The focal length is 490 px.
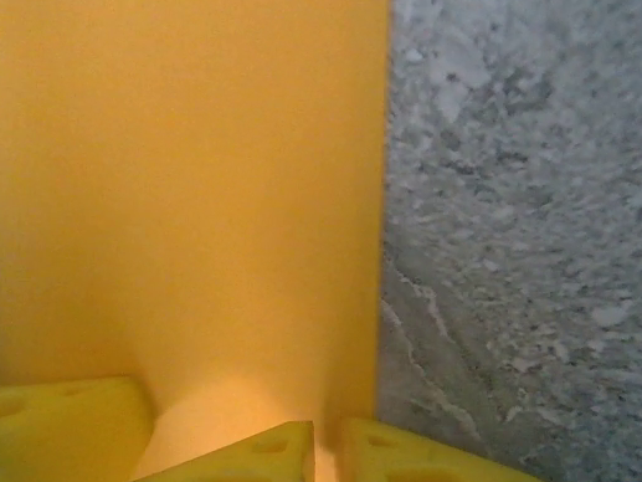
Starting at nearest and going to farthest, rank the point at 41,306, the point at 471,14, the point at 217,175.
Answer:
the point at 471,14 < the point at 217,175 < the point at 41,306

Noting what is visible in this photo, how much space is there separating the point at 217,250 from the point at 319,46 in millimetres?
41

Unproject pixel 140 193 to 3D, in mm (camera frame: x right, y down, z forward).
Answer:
(-36, -10, 98)

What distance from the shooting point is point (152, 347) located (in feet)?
0.359

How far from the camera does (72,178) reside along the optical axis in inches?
4.07

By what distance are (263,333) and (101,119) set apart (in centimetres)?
5.3

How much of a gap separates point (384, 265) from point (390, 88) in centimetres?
2.6

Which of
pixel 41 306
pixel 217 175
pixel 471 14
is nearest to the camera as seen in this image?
pixel 471 14

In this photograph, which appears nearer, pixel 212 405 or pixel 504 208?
pixel 504 208

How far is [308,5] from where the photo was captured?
70 millimetres

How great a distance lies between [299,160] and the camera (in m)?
0.078

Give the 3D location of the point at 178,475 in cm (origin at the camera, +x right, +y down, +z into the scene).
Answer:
(-2.0, 3.4, 6.8)

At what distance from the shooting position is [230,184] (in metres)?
0.087

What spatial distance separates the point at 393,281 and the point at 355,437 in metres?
0.028

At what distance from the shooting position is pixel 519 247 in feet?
0.209

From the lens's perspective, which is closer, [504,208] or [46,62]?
[504,208]

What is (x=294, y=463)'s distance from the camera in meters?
0.071

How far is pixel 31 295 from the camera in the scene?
11.3 centimetres

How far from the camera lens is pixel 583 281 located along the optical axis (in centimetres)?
6.0

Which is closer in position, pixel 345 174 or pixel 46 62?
pixel 345 174

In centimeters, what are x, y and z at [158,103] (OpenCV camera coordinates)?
(-3.0, -2.5, 8.9)

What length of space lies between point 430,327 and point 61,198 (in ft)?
0.270
